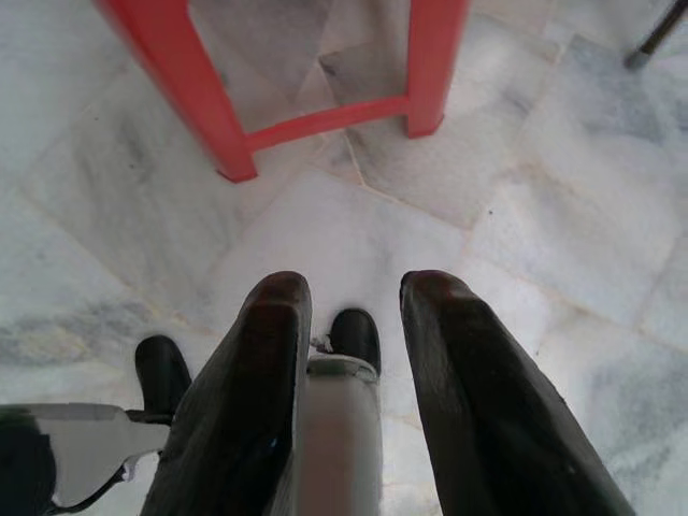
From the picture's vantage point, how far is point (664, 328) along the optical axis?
24.14 inches

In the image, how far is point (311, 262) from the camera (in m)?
0.631

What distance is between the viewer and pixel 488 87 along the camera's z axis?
24.79 inches

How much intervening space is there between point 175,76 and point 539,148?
50.6 cm

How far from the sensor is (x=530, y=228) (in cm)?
62.3

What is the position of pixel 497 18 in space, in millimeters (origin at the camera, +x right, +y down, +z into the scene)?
(229, -344, 631)

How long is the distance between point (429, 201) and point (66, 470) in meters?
0.510

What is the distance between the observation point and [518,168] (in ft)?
2.054

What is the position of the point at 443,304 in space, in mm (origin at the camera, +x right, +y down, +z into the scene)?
(18, 9, 76)

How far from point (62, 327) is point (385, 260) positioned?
1.601ft

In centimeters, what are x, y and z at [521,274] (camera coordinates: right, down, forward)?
(26.0, 3.0, 62.1)

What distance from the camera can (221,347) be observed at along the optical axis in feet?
0.241

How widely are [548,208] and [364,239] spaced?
10.63 inches

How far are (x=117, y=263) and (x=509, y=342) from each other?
67.7 cm

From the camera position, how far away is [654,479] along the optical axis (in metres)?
0.606

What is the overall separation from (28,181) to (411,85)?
1.909ft

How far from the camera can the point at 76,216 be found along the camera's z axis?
647 mm

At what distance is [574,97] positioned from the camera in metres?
0.627
